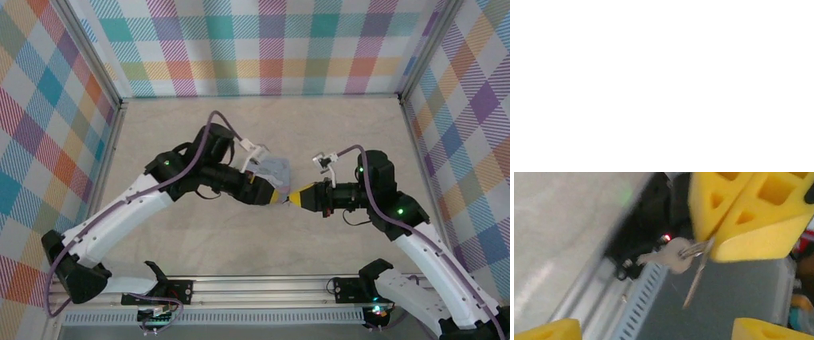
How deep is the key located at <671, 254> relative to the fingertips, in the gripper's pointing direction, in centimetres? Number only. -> 4.2
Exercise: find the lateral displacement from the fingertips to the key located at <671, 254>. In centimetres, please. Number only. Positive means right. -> 0.6
